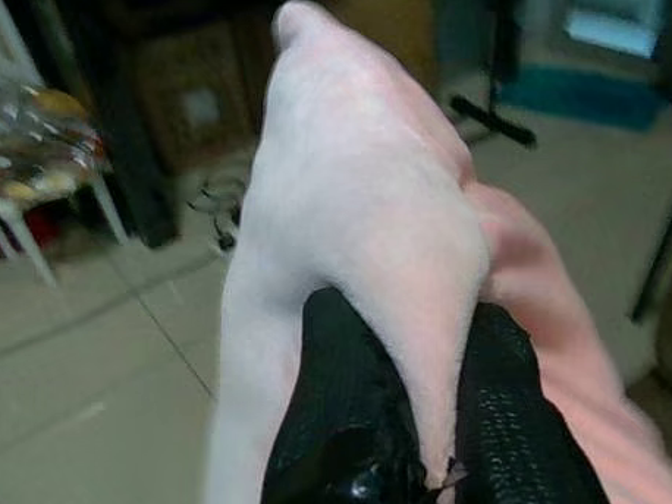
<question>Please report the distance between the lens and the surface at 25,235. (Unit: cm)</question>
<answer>It's roughly 133.0 cm from the lens.</answer>
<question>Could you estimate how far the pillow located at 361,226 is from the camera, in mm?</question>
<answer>Roughly 81 mm from the viewpoint.</answer>
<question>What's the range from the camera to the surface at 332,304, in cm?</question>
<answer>7.3 cm from the camera.</answer>
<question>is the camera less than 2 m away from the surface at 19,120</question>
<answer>Yep.</answer>
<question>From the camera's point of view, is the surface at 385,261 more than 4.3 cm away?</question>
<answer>Yep.</answer>
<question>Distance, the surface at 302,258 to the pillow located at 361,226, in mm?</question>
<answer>The distance is about 15 mm.</answer>
